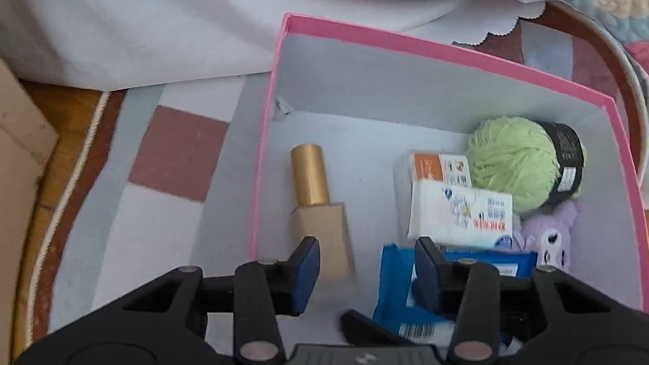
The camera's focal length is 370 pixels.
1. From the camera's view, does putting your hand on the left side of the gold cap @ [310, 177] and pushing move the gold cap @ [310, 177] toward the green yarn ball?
yes
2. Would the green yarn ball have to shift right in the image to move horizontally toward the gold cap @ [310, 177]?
no
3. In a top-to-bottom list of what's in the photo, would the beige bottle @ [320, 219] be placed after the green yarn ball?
yes
